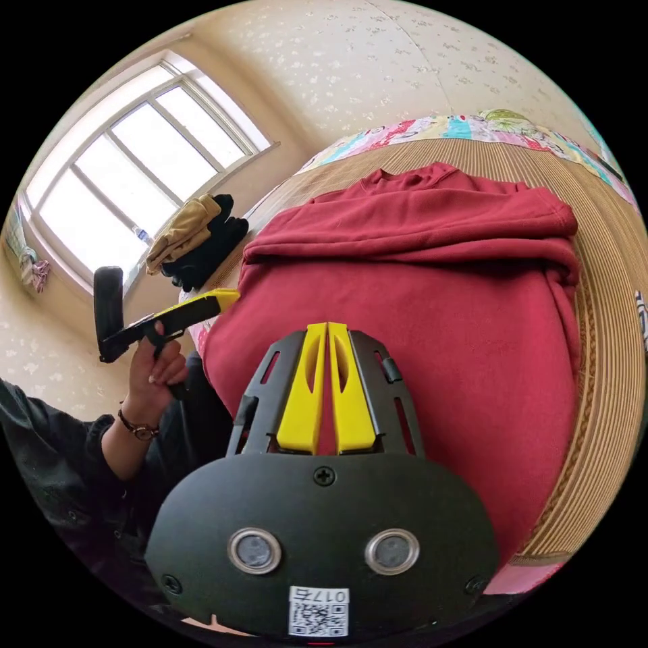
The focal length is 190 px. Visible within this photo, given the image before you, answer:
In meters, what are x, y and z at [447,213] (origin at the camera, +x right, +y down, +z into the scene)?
(0.146, -0.140, 0.171)

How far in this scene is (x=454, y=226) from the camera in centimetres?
14.5

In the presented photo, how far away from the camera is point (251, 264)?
1.124 feet

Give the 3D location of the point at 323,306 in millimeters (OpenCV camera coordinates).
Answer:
(-1, -29, 220)

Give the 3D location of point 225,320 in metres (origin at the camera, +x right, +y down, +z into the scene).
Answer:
(-0.178, -0.021, 0.315)

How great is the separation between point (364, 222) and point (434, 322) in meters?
0.17

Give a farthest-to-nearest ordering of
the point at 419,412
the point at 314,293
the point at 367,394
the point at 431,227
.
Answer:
the point at 314,293 > the point at 431,227 > the point at 419,412 > the point at 367,394

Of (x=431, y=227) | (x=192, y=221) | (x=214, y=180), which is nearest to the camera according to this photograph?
(x=431, y=227)

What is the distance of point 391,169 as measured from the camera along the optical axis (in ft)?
1.16

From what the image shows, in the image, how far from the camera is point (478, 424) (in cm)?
9.5

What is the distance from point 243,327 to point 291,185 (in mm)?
881

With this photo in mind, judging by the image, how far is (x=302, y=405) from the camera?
2.84 inches

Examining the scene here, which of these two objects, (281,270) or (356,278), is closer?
(356,278)

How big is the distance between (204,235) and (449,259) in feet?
2.37

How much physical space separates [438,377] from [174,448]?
47.1 cm

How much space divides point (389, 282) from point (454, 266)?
0.07 meters

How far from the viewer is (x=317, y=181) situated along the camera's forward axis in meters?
0.58

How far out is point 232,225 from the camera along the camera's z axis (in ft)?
2.00

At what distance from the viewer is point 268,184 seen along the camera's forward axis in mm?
1336

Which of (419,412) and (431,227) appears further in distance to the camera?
(431,227)

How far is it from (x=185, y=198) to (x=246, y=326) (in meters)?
1.74

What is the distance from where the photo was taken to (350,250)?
0.735 feet

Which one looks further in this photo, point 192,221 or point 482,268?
point 192,221
